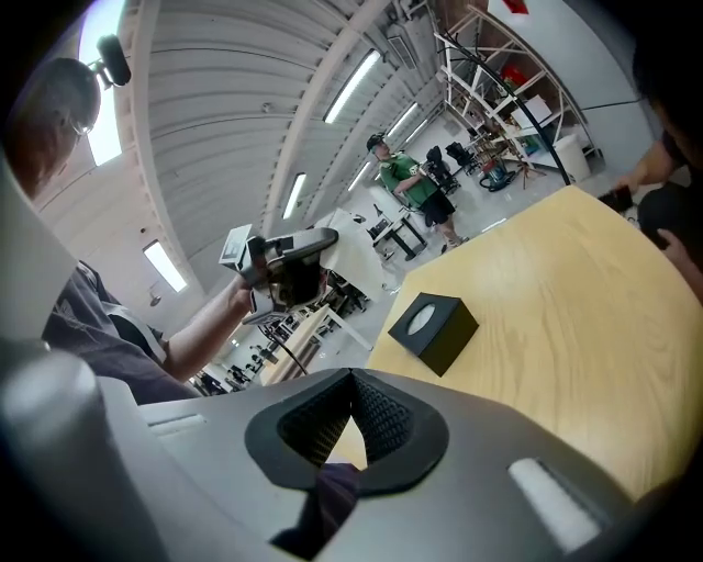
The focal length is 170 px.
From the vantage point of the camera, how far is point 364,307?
3.183 meters

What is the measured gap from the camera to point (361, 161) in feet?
14.427

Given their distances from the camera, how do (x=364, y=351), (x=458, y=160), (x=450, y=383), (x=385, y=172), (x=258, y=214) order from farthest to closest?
(x=458, y=160) → (x=258, y=214) → (x=364, y=351) → (x=385, y=172) → (x=450, y=383)

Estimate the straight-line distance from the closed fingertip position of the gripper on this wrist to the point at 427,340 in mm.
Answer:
168

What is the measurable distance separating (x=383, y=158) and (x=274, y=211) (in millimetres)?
2589

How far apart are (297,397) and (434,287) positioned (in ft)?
1.464

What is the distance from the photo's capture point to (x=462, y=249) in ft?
1.444

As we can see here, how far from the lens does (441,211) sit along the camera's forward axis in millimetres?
1560

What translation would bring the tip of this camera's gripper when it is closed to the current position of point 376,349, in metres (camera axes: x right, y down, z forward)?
(0.074, 0.125, 0.333)

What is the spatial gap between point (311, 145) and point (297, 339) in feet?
10.713

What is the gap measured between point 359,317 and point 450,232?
2.033 metres

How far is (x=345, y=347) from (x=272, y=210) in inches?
119.12

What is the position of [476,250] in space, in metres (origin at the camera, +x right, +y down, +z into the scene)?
(0.336, -0.094, 0.384)

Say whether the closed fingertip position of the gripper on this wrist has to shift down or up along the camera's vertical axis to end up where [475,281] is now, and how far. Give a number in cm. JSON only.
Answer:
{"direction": "up", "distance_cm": 6.1}

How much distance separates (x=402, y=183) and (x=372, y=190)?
3429 mm

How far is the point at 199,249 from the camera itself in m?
2.181

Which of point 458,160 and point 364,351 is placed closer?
point 364,351

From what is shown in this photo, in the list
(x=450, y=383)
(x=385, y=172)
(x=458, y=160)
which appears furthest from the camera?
(x=458, y=160)

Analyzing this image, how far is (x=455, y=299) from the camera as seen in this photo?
236 millimetres

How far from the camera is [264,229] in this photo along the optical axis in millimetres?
3561

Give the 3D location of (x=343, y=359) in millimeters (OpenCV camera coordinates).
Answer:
(-126, 1074, 2278)

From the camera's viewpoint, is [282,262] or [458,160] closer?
[282,262]

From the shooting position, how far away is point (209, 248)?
7.805 feet

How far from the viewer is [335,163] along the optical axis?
359.5 centimetres

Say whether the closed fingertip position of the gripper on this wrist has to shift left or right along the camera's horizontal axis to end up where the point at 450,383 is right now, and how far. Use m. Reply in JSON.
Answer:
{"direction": "right", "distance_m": 0.157}

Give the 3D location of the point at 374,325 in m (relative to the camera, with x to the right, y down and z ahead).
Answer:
(0.316, 0.579, 2.335)

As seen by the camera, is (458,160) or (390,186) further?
(458,160)
